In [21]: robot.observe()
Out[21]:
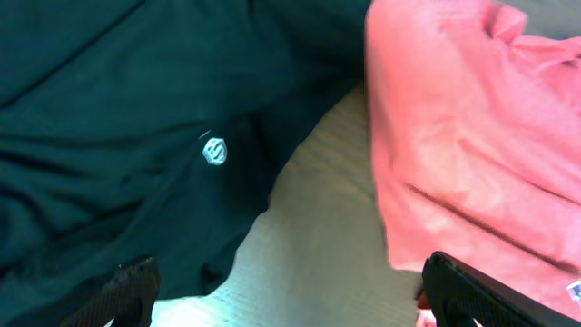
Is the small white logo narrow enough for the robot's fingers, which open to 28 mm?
Yes.
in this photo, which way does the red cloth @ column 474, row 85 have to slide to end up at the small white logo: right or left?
left
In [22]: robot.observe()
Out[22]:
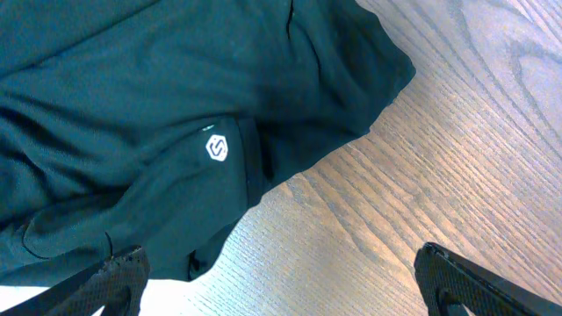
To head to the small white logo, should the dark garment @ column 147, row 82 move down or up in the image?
down
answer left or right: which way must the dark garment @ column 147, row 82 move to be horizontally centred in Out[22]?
right
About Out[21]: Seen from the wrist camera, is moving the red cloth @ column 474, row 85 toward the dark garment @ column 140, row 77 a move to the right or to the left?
left
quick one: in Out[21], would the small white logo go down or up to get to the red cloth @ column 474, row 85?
up
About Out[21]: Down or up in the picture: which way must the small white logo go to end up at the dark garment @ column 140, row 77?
up
